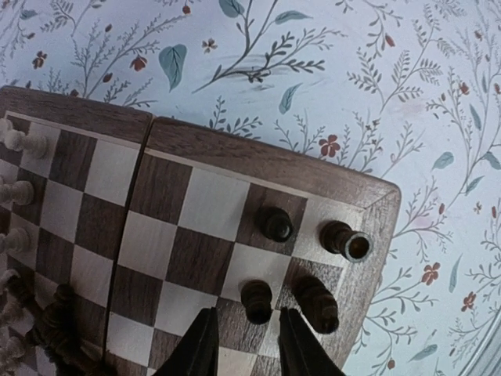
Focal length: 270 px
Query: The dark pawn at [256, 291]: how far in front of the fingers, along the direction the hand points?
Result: 2.6 centimetres
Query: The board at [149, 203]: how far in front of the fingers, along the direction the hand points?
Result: 5.1 centimetres
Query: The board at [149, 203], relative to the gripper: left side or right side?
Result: left
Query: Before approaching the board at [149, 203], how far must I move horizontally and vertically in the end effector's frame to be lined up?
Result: left: 5.1 centimetres, up: 2.2 centimetres
